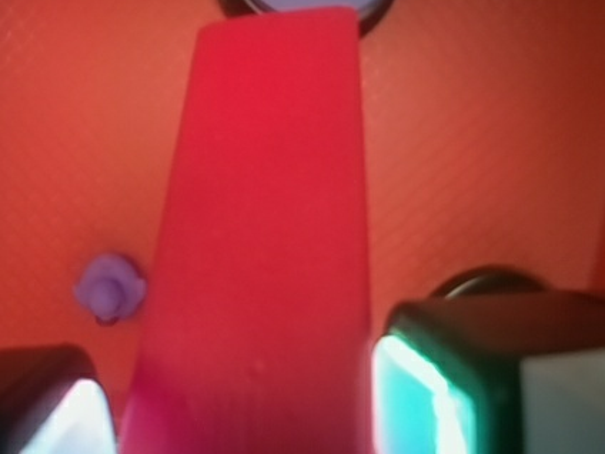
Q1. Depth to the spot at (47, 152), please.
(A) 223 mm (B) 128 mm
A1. A

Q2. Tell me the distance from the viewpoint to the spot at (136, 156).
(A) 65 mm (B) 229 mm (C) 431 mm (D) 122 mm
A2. B

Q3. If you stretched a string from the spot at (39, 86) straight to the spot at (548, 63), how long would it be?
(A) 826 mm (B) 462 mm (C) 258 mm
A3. C

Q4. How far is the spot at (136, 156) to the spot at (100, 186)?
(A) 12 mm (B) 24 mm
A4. B

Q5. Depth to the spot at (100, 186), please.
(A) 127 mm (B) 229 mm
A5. B

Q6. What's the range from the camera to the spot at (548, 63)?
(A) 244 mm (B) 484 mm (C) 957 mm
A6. A

